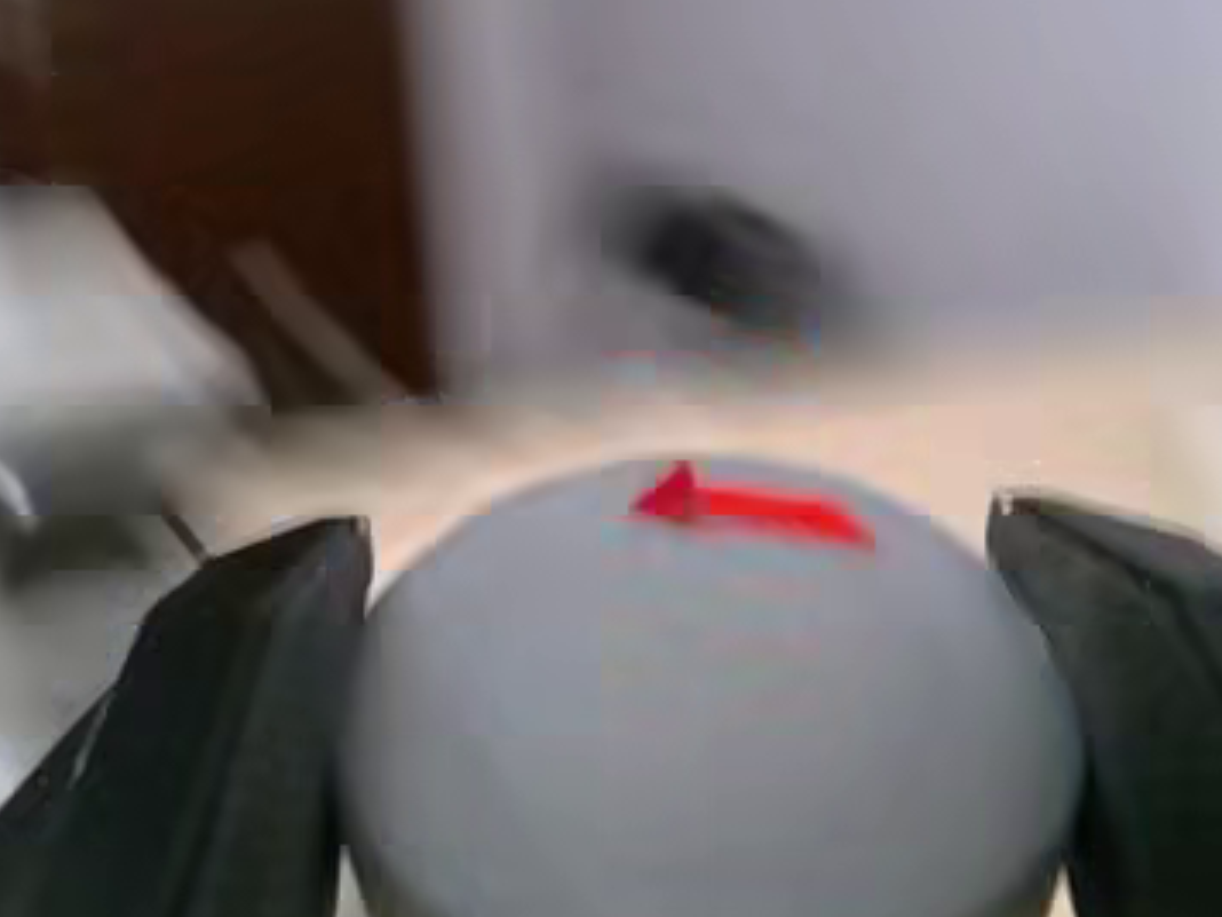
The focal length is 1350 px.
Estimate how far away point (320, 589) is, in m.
0.09
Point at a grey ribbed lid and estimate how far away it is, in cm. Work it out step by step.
Position in the image: (712, 795)
Opposite edges: (356, 709), (1060, 849)
Apparent size = sqrt((1060 - 356)**2 + (849 - 709)**2) = 718 px
Physical size ~ 4.4 cm
Depth = focal length * physical size / apparent size = 1350 * 4.4 / 718 = 8.3 cm
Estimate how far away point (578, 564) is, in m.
0.09
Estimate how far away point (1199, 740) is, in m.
0.07
